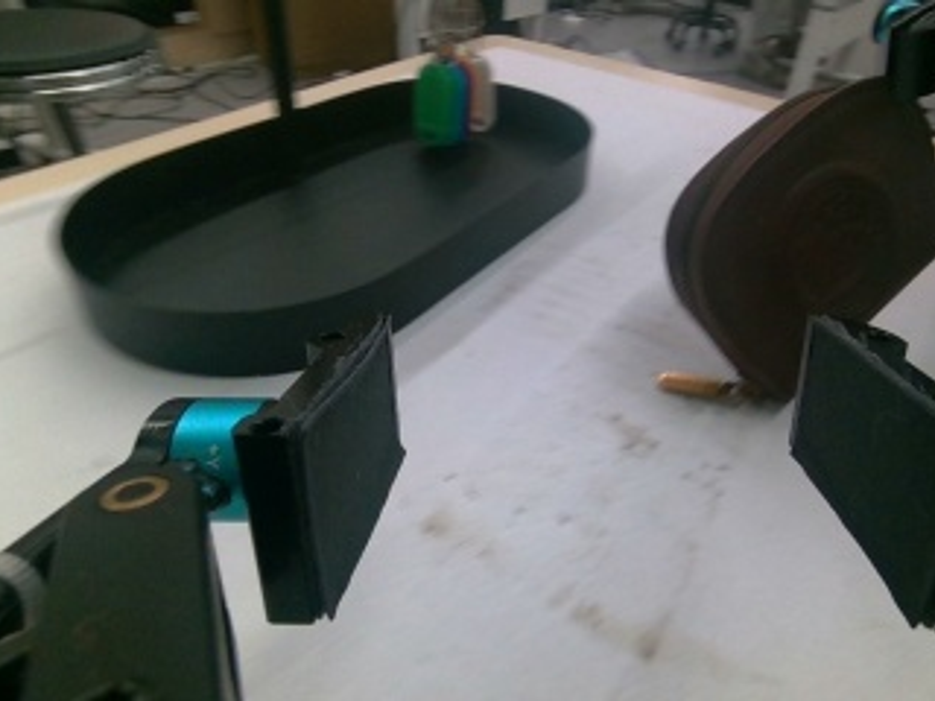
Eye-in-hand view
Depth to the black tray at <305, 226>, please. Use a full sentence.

The black tray at <305, 226> is at a depth of 0.32m.

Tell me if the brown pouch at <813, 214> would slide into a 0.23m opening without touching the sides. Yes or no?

Yes

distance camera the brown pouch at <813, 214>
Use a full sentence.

The estimated depth of the brown pouch at <813, 214> from the camera is 0.22m.

